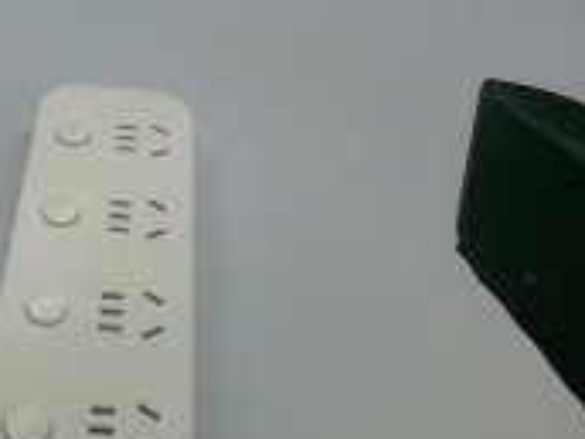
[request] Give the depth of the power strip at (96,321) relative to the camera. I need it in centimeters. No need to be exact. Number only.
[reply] 25
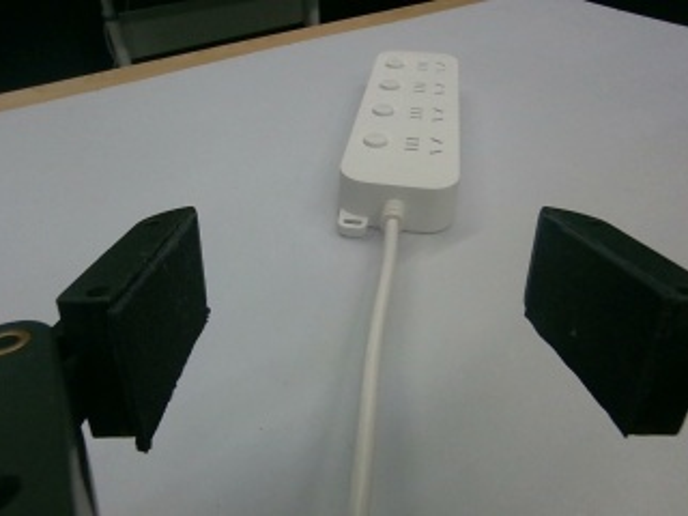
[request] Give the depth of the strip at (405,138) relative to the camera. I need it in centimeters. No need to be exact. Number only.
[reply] 29
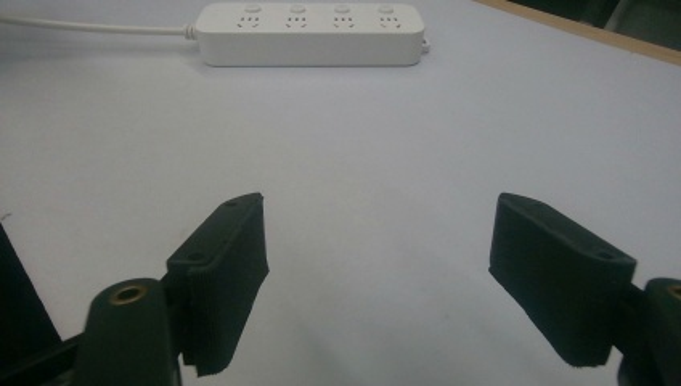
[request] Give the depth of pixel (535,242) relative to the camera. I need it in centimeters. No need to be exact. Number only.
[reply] 8
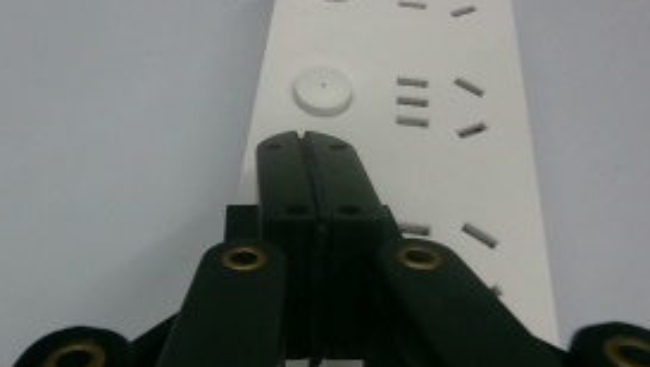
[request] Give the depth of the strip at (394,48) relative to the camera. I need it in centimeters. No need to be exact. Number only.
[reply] 14
